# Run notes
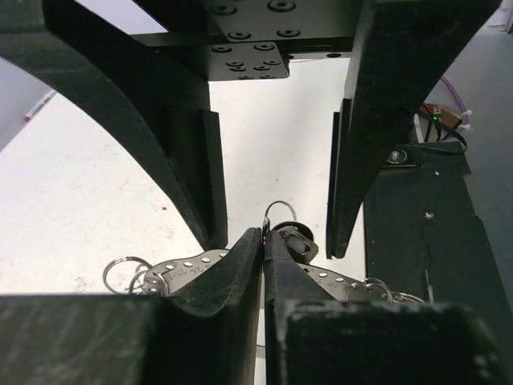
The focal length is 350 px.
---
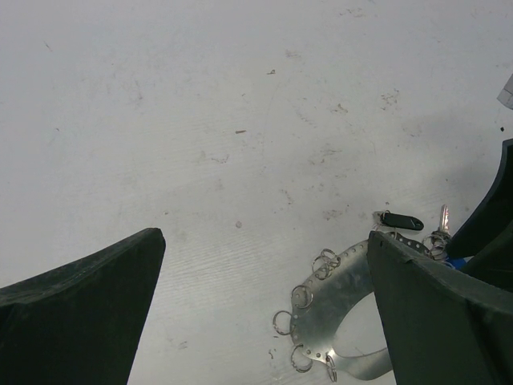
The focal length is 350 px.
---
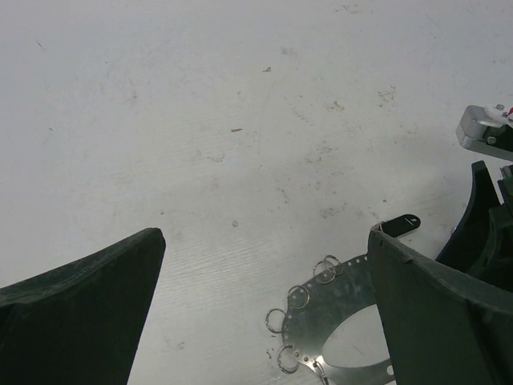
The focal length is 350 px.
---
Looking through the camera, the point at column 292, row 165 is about 38.9 cm away.
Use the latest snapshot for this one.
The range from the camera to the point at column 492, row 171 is 39.4 cm.
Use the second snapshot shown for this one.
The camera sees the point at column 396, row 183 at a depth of 38.9 cm.
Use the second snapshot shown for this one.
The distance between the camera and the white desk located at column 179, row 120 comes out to 40.7 cm.
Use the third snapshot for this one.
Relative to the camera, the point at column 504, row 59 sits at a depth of 45.0 cm.
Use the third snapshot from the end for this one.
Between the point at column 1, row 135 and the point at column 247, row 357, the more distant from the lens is the point at column 1, row 135.
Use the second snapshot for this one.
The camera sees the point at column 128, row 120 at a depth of 40.5 cm.
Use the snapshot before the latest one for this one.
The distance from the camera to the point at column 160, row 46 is 44.1 cm.
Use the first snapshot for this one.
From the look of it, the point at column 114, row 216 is 52.5 cm from the camera.
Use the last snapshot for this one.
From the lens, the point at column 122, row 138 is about 39.3 cm away.
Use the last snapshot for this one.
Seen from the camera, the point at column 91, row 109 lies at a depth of 40.4 cm.
